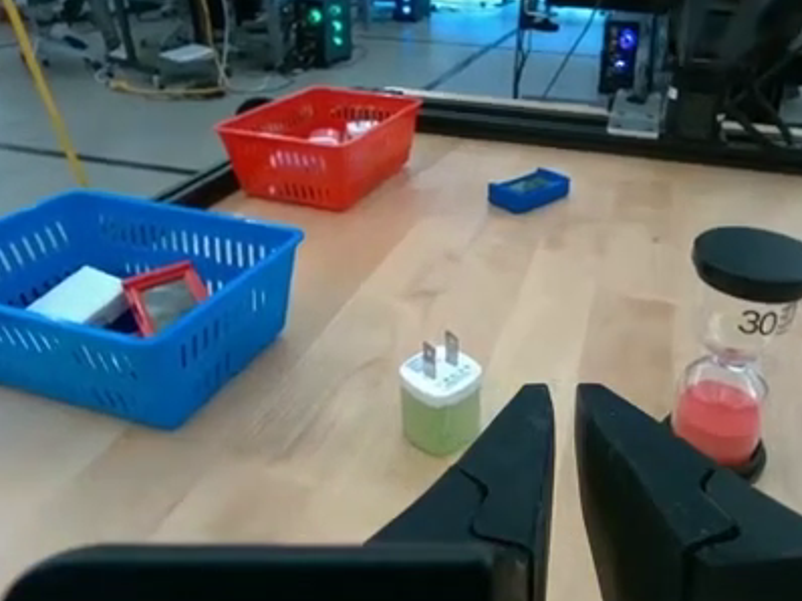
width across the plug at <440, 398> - 1.3 inches
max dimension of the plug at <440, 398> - 2.0 inches
